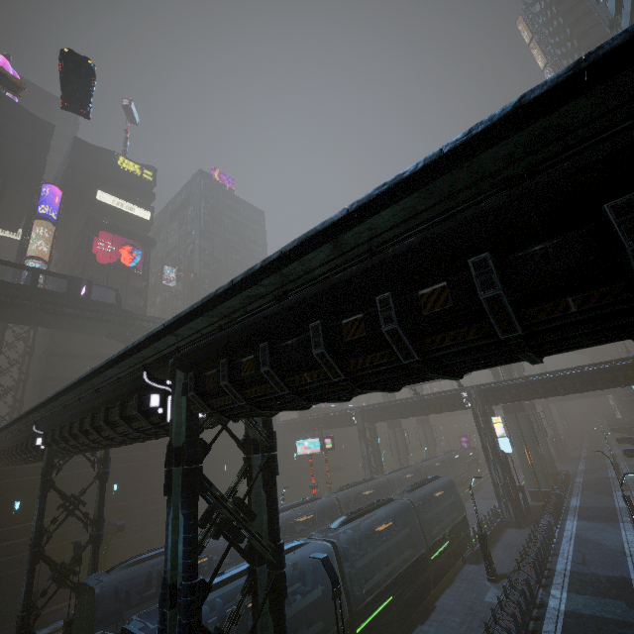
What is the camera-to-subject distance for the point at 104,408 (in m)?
11.0

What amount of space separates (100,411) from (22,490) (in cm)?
2102

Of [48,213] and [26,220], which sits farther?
[48,213]

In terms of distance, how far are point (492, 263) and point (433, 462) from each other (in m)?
47.5

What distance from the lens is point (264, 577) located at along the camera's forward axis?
9203mm

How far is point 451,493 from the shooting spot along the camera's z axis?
86.4 ft

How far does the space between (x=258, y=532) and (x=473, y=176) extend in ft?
31.5

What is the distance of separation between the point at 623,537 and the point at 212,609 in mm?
28126

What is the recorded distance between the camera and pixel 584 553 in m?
21.1

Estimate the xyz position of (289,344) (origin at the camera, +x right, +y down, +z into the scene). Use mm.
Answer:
(-507, 507, 5895)

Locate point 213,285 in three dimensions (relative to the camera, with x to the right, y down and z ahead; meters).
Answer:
(-18.52, -5.58, 56.72)

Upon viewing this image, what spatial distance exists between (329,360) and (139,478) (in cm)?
3385

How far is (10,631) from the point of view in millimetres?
20625

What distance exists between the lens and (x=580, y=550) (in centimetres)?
2166

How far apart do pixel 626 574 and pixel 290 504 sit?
1998 centimetres

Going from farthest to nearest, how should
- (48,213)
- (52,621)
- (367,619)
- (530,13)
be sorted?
(530,13)
(48,213)
(52,621)
(367,619)

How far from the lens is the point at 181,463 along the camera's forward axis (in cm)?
809

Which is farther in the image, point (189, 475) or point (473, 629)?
point (473, 629)

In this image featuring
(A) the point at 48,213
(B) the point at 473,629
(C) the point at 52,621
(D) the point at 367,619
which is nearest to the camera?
(D) the point at 367,619

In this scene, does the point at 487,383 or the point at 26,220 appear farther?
the point at 26,220

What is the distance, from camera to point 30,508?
24297 millimetres

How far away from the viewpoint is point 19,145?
42.2 meters

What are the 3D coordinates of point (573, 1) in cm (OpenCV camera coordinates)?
(4077, -5023, 5047)
